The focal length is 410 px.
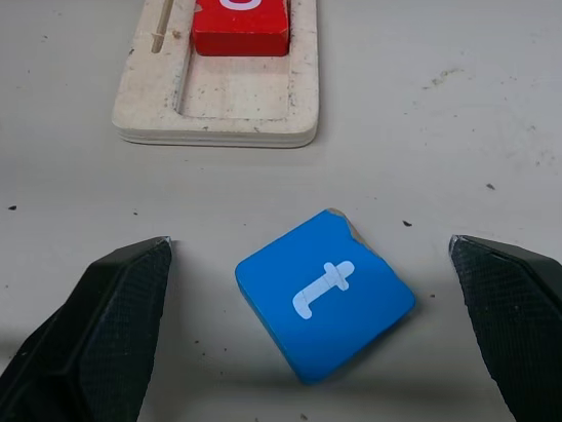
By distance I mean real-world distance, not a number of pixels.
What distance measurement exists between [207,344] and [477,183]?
8.3 cm

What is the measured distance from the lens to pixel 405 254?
0.102 meters

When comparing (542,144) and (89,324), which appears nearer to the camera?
(89,324)

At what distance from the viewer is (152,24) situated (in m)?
0.135

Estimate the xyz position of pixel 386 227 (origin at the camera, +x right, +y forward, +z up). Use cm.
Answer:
(2.7, 10.5, -0.4)

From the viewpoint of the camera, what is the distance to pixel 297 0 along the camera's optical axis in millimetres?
143

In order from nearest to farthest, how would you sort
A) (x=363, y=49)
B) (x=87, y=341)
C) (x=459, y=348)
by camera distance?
(x=87, y=341) → (x=459, y=348) → (x=363, y=49)

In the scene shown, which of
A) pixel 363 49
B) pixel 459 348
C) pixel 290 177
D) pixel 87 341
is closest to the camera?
pixel 87 341

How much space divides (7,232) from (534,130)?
152 mm

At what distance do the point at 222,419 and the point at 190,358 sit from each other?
0.047 feet

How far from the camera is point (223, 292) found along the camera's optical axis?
3.80 inches

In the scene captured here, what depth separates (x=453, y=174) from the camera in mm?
114

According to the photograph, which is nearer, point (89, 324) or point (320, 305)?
point (89, 324)

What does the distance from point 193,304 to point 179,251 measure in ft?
0.047

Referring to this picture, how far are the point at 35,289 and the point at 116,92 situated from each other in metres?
0.065

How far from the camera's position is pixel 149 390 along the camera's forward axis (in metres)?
0.086

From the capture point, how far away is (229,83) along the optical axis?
0.417 feet

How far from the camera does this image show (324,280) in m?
0.093

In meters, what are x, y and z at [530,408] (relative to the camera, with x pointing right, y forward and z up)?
(0.044, 0.071, -0.035)

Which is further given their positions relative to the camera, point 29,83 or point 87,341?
point 29,83

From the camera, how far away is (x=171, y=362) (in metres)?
0.088

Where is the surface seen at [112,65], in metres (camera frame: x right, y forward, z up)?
(-0.057, 0.133, 0.049)

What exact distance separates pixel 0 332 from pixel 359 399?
8.2 centimetres
